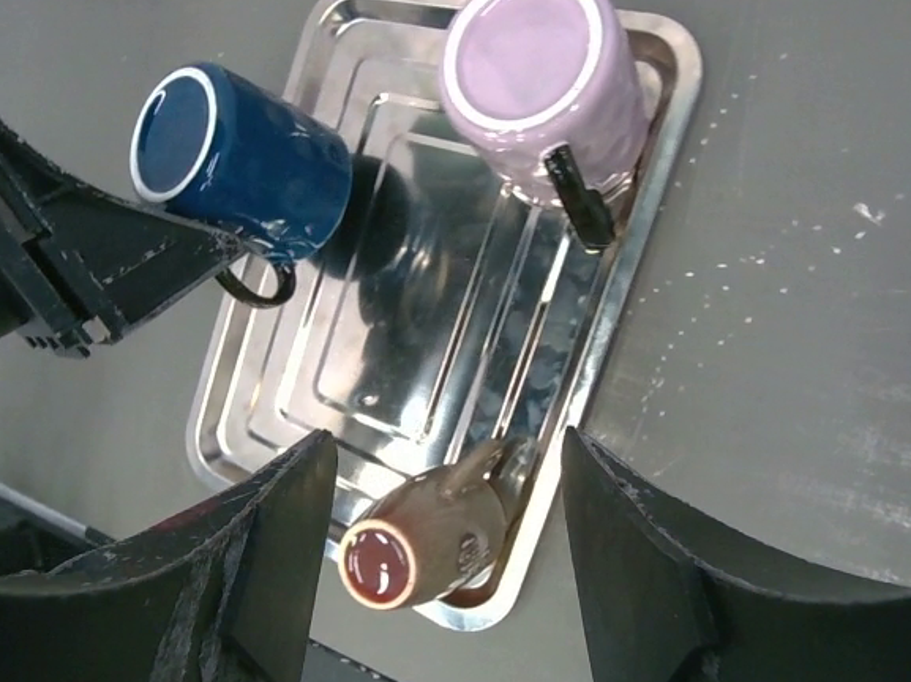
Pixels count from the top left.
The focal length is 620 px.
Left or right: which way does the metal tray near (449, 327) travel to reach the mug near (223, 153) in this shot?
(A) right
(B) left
B
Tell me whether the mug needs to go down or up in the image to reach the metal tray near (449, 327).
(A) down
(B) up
A
